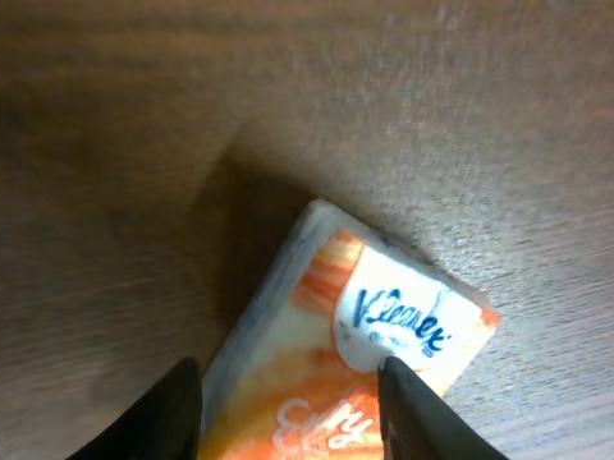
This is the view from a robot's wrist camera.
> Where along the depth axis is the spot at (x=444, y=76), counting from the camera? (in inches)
4.0 in.
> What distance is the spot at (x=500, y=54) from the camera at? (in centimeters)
10.5 cm.
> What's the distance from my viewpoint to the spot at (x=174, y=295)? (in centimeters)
10.1 cm.
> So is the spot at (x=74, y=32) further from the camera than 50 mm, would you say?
Yes.
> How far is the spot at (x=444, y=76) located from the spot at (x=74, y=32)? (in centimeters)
8.2 cm.
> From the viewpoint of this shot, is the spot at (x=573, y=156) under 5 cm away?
No.
